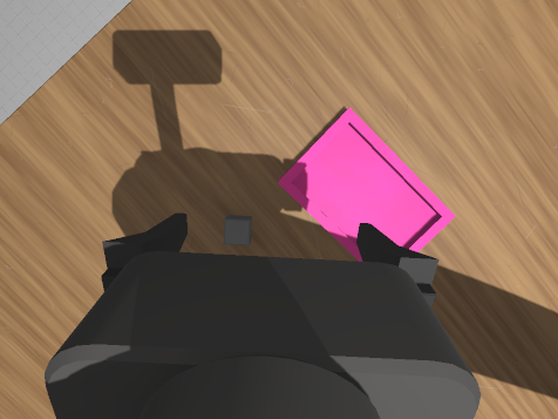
what is distance of the block at column 237, row 230 to the camera
A rough figure will do. Spell it out.

Two hundred forty-four millimetres.

Looking at this photo, what's the depth of the tray at column 363, row 188? A rough figure will do. Spell it out.

Two hundred fifty-eight millimetres.

What's the z-distance of the spot at column 134, row 211 from the camera? A rough figure will do. Spell it out.

Two hundred sixty-one millimetres.

How far into the scene is the spot at column 522, row 105, counting from the camera? A rough figure will do. Spell it out.

Two hundred fifty-one millimetres.

The spot at column 178, row 186 vs the spot at column 60, row 48: is the first one nearer the camera? Write 1 for yes and 0 for no.

1

please estimate depth for the spot at column 469, row 319
A rough figure will do. Spell it out.

Two hundred eighty-two millimetres.

